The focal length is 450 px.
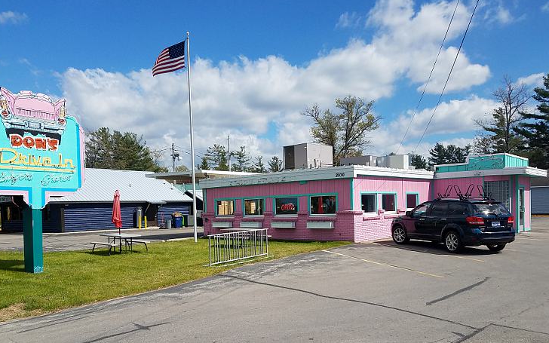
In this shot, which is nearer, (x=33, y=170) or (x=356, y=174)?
(x=33, y=170)

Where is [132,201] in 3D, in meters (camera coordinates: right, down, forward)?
(-12.26, 2.60, 38.27)

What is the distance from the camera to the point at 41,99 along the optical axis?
1273 centimetres

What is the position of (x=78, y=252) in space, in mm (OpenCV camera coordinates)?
(-8188, 3364, 18466)

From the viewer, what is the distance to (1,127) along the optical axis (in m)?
11.7

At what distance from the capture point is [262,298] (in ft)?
29.0

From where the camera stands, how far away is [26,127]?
12.2 meters

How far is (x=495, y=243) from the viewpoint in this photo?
1401 centimetres

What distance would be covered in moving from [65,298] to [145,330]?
361 centimetres

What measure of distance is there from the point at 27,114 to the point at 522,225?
2230 centimetres

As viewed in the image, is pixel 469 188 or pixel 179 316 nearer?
pixel 179 316

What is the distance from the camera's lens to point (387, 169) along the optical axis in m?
19.4

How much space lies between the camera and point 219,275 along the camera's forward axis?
37.8 feet

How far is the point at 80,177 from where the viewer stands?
1369 centimetres

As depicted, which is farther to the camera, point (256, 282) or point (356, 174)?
point (356, 174)

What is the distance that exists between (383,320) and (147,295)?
5222 mm

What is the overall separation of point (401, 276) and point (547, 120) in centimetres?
5849

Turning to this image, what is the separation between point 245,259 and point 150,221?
28607mm

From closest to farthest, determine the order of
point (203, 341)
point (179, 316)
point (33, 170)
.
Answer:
point (203, 341) → point (179, 316) → point (33, 170)

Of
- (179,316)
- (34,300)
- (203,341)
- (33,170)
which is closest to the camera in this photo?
(203,341)

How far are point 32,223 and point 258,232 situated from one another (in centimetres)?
668

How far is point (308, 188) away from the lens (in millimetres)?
19718

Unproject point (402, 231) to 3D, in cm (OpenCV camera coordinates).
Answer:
(484, 229, 1700)
